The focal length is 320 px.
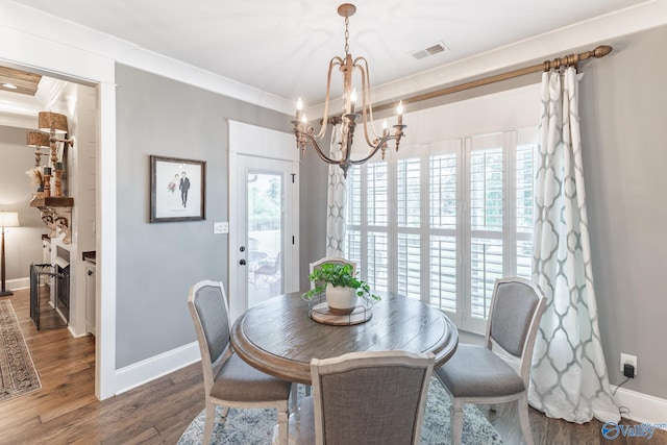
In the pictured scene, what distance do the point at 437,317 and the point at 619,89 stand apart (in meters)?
1.94

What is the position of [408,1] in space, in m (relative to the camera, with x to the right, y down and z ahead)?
(0.45, -1.32, 1.90)

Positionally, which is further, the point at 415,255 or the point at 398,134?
the point at 415,255

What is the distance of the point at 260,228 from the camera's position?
3.47 meters

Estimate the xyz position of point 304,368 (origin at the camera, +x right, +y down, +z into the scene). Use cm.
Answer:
(-12, 60, 132)

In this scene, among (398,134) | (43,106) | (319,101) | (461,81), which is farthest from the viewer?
(43,106)

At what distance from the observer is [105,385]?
2.35 metres

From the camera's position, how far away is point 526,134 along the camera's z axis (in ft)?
7.92

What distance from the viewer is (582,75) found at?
7.25 ft

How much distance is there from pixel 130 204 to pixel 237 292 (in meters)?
1.29

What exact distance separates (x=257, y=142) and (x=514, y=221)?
2.54 metres

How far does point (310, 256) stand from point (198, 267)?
1405mm

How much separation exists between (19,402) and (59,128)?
2732mm

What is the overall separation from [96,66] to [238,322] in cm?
212

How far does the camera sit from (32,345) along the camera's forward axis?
3.20 metres

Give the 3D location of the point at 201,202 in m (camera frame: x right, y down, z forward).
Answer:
(-1.22, -0.18, 2.95)

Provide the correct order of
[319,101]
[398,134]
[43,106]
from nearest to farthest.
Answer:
[398,134], [319,101], [43,106]

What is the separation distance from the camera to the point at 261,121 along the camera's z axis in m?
3.44

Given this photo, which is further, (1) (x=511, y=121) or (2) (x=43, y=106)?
(2) (x=43, y=106)

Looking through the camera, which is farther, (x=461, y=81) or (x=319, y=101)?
(x=319, y=101)

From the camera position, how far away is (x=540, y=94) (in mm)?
2340

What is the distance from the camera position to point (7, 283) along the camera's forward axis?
16.7 feet

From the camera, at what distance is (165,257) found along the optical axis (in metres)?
2.72
